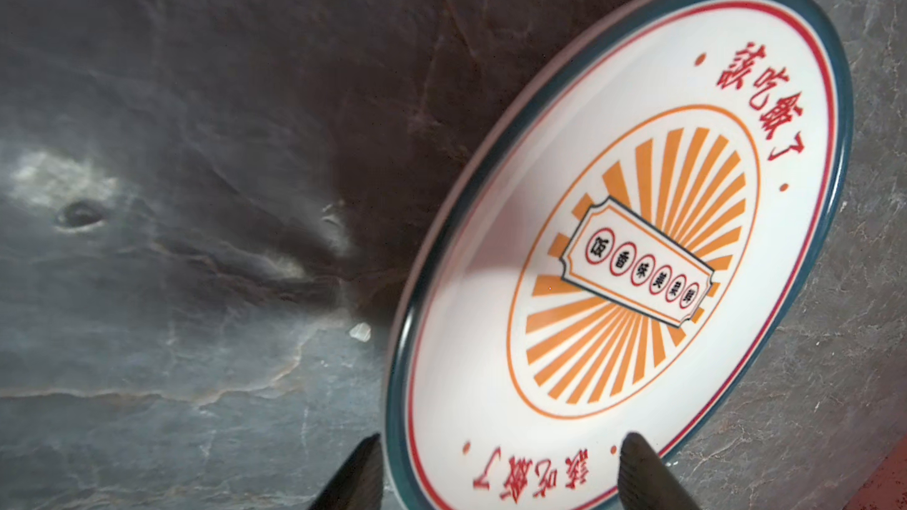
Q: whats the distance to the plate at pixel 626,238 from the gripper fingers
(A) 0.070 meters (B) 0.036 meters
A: A
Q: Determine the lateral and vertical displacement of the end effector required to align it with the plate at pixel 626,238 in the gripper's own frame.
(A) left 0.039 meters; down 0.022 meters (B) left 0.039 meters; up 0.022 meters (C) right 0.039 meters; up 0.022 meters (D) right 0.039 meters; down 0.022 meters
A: C
